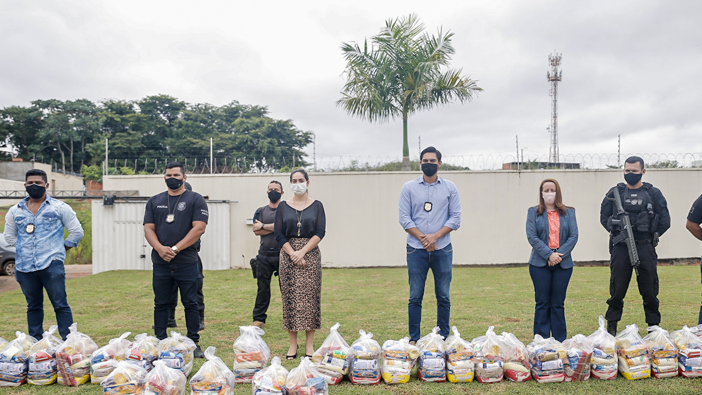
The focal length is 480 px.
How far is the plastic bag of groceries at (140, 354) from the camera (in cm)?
409.0
